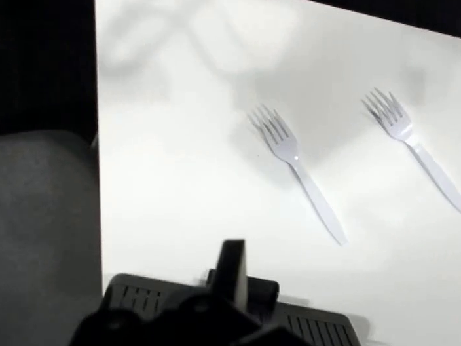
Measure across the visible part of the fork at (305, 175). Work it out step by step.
True size ≈ 14.4 cm
Opposite edges: (257, 107), (339, 222)
Apparent size = √((339 - 257)² + (222 - 107)²) = 141 px
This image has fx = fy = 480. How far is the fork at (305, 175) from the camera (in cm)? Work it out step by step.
Distance = focal length · true size / apparent size = 480 · 14.4 / 141 = 49.0 cm
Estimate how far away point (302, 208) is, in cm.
48.7
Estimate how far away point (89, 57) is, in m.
1.052
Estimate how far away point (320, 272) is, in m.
0.515
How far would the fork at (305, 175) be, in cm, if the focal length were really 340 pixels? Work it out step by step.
Distance = focal length · true size / apparent size = 340 · 14.4 / 141 = 34.7 cm
